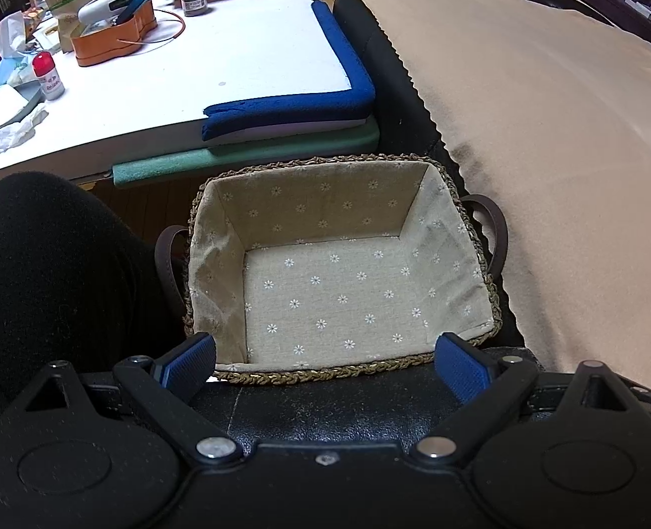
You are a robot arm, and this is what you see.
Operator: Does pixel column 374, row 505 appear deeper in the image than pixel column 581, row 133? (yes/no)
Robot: No.
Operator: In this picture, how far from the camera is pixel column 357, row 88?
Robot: 439 mm.
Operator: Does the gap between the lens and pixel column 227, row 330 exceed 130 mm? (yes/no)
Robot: Yes.
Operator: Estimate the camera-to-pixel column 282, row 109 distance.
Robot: 417 mm.
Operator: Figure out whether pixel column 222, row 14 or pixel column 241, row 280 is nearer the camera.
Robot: Pixel column 241, row 280.
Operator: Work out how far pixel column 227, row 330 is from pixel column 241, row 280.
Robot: 75 mm.
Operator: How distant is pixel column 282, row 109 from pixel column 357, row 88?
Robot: 103 mm.
